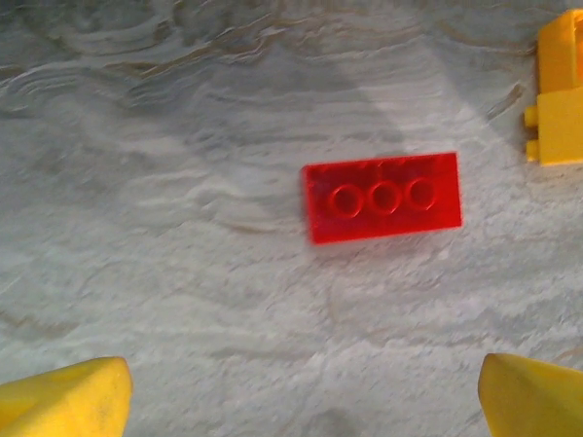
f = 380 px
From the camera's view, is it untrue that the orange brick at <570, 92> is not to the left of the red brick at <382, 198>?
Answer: no
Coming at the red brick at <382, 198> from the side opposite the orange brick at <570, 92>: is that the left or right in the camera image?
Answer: left
